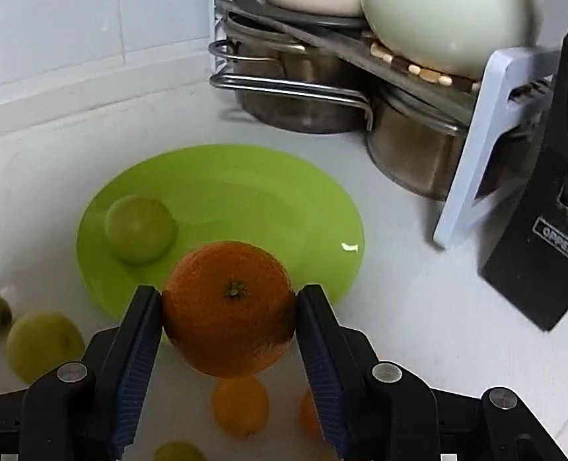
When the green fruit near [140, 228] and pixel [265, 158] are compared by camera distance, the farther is pixel [265, 158].
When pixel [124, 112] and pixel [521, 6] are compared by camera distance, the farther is pixel [124, 112].
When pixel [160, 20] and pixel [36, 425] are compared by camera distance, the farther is pixel [160, 20].
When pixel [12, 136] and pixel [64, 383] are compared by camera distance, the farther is pixel [12, 136].
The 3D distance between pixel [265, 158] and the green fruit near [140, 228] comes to 15.6 cm.
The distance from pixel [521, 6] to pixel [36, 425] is 32.4 cm.
